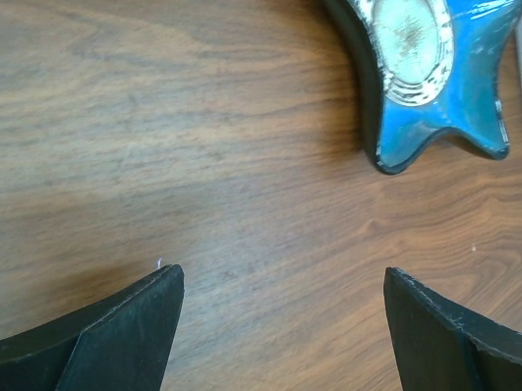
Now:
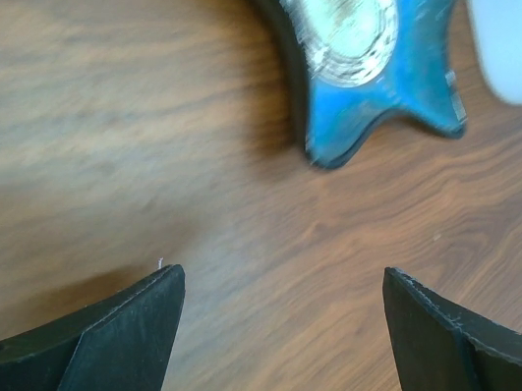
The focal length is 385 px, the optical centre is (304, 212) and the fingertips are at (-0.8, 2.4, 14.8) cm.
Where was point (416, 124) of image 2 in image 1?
[464, 143]
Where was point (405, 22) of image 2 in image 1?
[460, 55]
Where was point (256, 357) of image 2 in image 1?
[311, 329]
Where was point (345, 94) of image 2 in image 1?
[406, 113]
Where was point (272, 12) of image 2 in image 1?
[357, 42]
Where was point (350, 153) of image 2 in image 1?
[408, 163]
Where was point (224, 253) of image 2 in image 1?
[296, 236]
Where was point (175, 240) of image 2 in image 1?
[259, 218]
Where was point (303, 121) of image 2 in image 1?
[375, 132]
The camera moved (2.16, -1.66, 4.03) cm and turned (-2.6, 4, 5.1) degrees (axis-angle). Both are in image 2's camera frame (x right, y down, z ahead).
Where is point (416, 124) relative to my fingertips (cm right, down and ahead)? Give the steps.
Match in image 1: (464, 143)
Lens distortion: small, but the parallax is too slight for a reliable depth
Depth ≈ 25.2 cm
Right of the camera = (x - centre x) × depth / focal length = (416 - 304) × 25.2 / 385 = 7.3 cm
Down from the camera = (y - centre y) × depth / focal length = (124 - 212) × 25.2 / 385 = -5.8 cm
From the fingertips = (right, down, depth) - fingertips = (7.3, -5.8, 25.2) - (-0.8, 2.4, 14.8) = (8.1, -8.2, 10.4) cm
Would closing now pinch that exact spot? no
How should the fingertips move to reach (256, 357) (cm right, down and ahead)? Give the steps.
Match in image 1: (311, 329)
Lens distortion: small
Without the rotation = (311, 329) rotated by (2.6, -4, -5.1) degrees = (294, 310)
Parallax in y = 310 - 357 = -47 px
Pixels from centre = 310 - 212 = 98 px
Depth = (focal length × move down - pixels from centre × move ahead) / parallax = (385 × (-1.66) - 98 × 4.03) / (-47) = (-639.1 - 394.94) / (-47) = -1034.04 / (-47) = 22.0 cm
Right of the camera = (x - centre x) × depth / focal length = (256 - 304) × 22.0 / 385 = -2.7 cm
Down from the camera = (y - centre y) × depth / focal length = (357 - 212) × 22.0 / 385 = 8.3 cm
From the fingertips = (right, down, depth) - fingertips = (-2.7, 8.3, 22.0) - (-0.8, 2.4, 14.8) = (-1.9, 5.9, 7.2) cm
Would closing now pinch that exact spot? no
